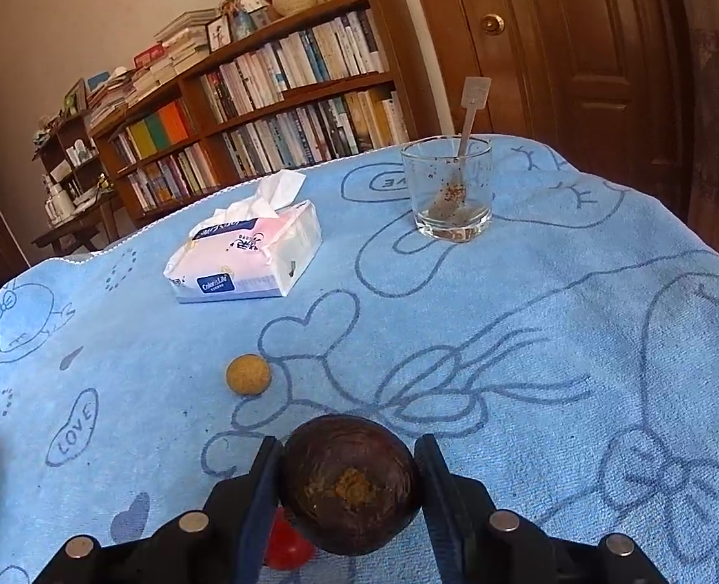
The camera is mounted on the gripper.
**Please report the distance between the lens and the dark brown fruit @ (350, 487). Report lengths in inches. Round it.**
4 in

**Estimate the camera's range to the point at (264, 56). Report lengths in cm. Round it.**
117 cm

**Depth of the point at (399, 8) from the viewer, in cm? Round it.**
99 cm

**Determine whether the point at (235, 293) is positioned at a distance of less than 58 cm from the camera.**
yes

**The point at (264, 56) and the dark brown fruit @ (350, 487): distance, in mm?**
1416 mm

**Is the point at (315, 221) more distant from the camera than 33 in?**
no

